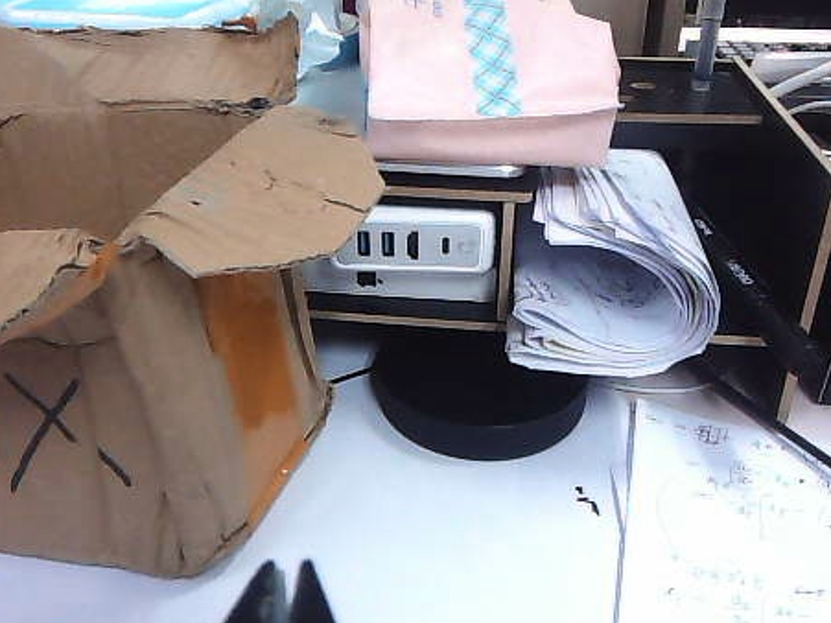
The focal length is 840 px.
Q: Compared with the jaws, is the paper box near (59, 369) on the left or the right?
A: left
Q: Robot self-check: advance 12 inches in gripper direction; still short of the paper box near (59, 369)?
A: no
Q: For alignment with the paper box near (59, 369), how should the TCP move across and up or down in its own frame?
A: 3.8 inches left; 3.8 inches down
